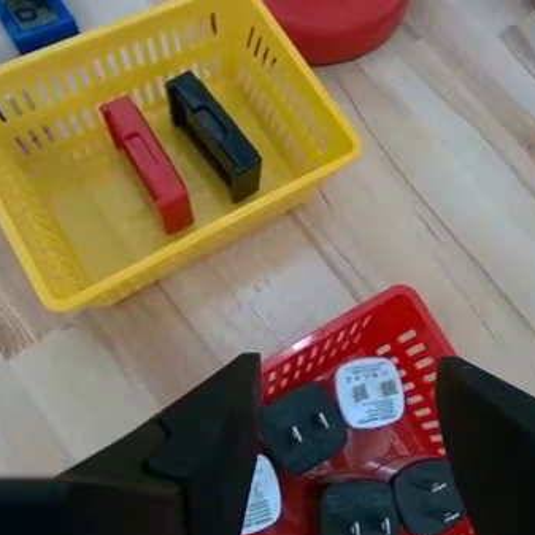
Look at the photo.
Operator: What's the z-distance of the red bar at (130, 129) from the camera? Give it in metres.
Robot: 0.247
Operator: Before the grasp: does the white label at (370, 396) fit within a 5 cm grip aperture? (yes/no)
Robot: Yes
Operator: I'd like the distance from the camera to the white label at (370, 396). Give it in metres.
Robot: 0.225
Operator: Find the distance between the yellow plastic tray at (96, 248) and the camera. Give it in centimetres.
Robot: 26.2
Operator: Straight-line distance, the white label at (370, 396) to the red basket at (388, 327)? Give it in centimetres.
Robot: 3.2
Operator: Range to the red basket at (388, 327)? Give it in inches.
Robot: 9.2
